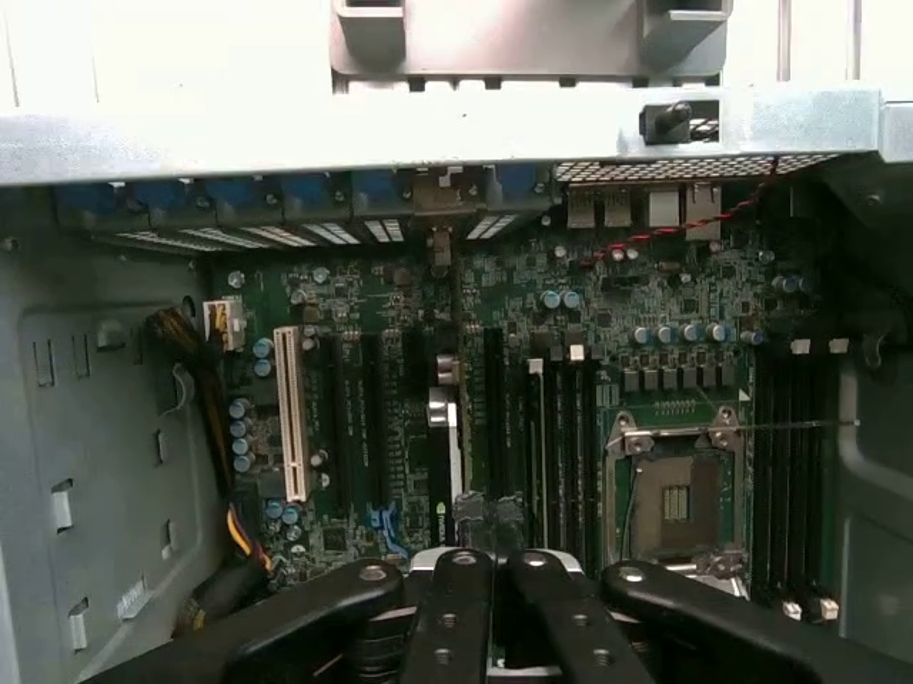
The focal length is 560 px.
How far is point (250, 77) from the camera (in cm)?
28.6
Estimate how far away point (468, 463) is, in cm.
27.0
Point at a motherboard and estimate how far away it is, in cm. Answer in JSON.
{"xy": [537, 385], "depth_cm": 27.1}
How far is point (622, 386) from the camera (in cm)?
29.3
